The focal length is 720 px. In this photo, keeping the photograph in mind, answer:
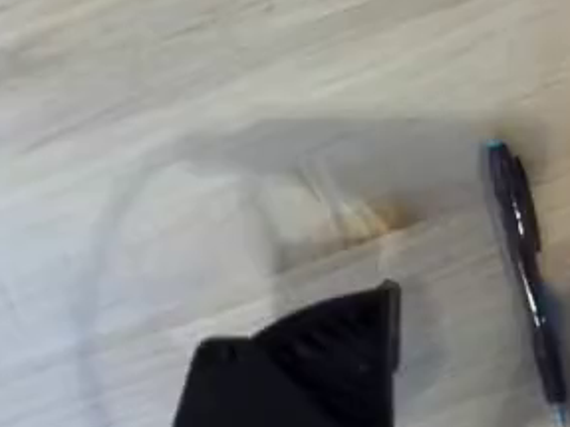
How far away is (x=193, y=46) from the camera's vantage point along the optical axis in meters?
0.36

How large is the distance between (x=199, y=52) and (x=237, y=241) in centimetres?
9.0

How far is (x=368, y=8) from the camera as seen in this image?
351 mm

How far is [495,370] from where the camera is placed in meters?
0.34

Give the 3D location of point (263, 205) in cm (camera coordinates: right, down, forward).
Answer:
(-0.9, -0.3, 35.1)

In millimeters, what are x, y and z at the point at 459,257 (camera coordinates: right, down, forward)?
(84, 21, 341)

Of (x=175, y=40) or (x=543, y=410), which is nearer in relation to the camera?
(x=543, y=410)

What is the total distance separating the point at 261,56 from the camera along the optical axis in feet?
1.16

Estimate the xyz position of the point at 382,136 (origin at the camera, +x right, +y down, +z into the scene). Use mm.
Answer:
(47, -37, 347)

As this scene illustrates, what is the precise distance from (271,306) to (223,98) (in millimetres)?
101

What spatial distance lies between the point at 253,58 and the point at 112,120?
7.2 centimetres

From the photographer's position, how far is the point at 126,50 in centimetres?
36.0

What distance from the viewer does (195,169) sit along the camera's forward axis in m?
0.35

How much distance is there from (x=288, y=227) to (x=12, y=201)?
127mm

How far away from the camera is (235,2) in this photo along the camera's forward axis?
0.36m

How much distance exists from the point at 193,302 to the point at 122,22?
0.442ft

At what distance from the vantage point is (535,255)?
0.33 meters

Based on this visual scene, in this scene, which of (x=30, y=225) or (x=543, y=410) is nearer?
(x=543, y=410)

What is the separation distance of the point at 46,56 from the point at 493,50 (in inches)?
8.25

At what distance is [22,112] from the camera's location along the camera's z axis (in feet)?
1.19
